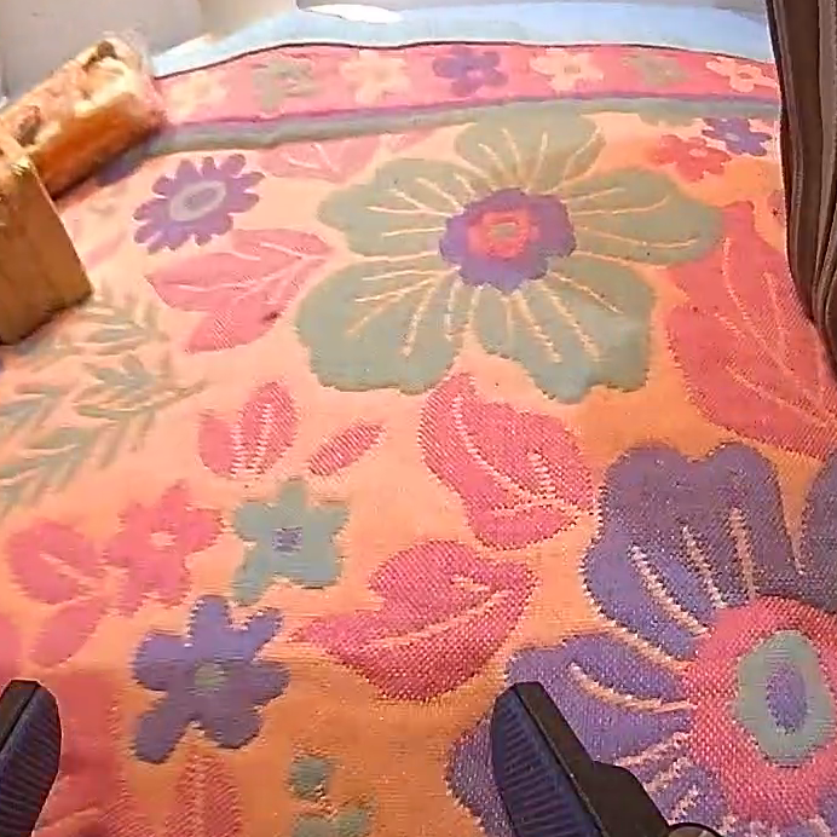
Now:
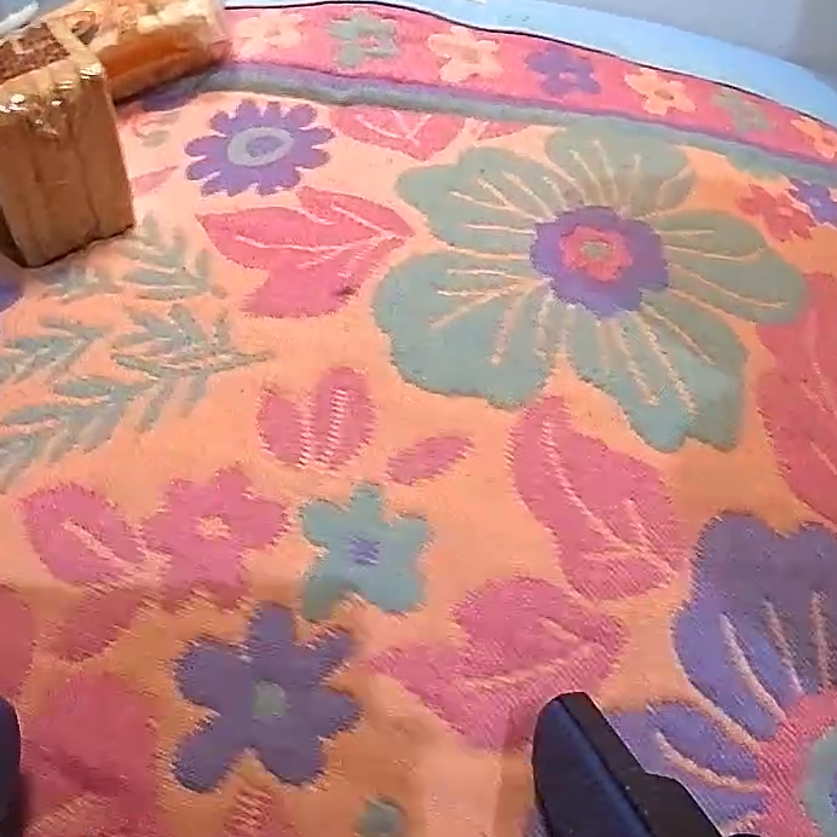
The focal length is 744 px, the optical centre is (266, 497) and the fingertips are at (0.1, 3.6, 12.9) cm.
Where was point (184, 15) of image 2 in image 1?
[114, 94]
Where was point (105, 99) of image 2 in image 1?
[39, 189]
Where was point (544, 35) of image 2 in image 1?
[449, 40]
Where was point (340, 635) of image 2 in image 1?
[269, 614]
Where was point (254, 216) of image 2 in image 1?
[193, 264]
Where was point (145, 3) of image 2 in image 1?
[79, 89]
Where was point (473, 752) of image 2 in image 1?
[391, 703]
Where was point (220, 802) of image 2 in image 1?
[172, 770]
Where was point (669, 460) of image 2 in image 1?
[575, 410]
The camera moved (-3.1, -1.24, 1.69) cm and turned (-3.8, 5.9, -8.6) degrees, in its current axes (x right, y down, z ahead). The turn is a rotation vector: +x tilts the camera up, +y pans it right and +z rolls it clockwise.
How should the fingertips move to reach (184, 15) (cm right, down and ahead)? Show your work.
In image 1: (114, 94)
Lens distortion: large, but it mostly cancels out here
Corrected for the turn = (114, 94) rotated by (3.8, -5.9, 8.6) degrees = (95, -8)
Parallax in x = 95 − 184 = -89 px
Pixels from centre = 95 − 266 = -171 px
Depth = (focal length × move right − pixels from centre × move ahead) ÷ parallax = (744 × (-3.1) − (-171) × 1.69) ÷ (-89) = (-2306.4 − (-288.99)) ÷ (-89) = -2017.41 ÷ (-89) = 22.7 cm
Right of the camera ≈ -3.0 cm
Down from the camera ≈ -17.4 cm
From the fingertips = (right, down, depth) − fingertips = (-3.0, -17.4, 22.7) − (0.1, 3.6, 12.9) = (-3.1, -21.0, 9.8) cm
Between the fingers? no
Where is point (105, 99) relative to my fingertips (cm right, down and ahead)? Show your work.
In image 1: (39, 189)
Lens distortion: large, but it mostly cancels out here
Corrected for the turn = (39, 189) rotated by (3.8, -5.9, 8.6) degrees = (0, 78)
Parallax in x = 0 − 105 = -105 px
Pixels from centre = 0 − 266 = -266 px
Depth = (focal length × move right − pixels from centre × move ahead) ÷ parallax = (744 × (-3.1) − (-266) × 1.69) ÷ (-105) = (-2306.4 − (-449.54)) ÷ (-105) = -1856.86 ÷ (-105) = 17.7 cm
Right of the camera ≈ -4.3 cm
Down from the camera ≈ -10.7 cm
From the fingertips = (right, down, depth) − fingertips = (-4.3, -10.7, 17.7) − (0.1, 3.6, 12.9) = (-4.4, -14.3, 4.8) cm
Between the fingers? no
